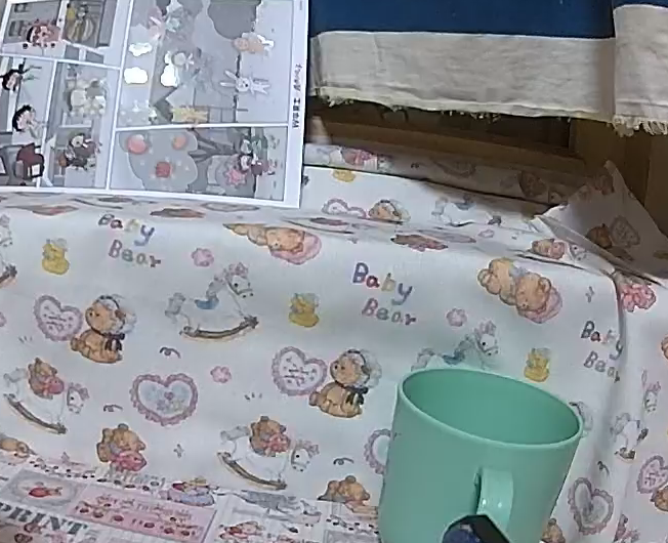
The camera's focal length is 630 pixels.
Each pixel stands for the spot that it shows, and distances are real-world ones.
Checking: how far is pixel [223, 439] from pixel [204, 197]?

15.7cm

So how far away from us is pixel [488, 164] in this picture?

44.6cm

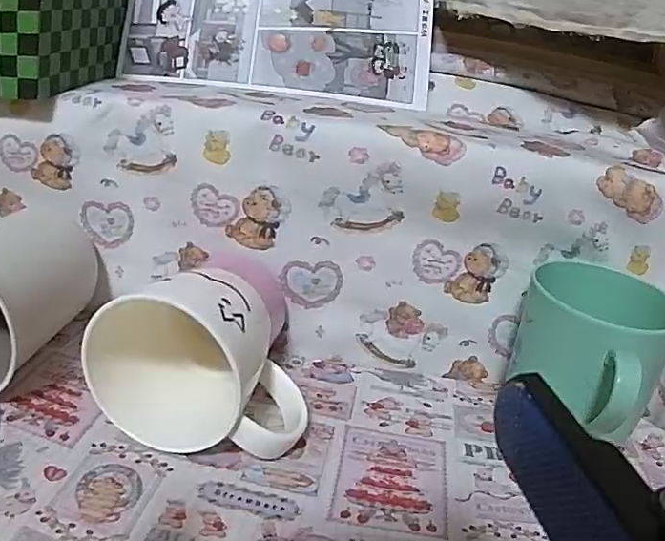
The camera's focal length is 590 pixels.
Checking: how far is pixel [449, 300] from pixel [541, 114]?

16.4cm

So how far away from us is pixel [472, 70] in this picture?

40.7cm

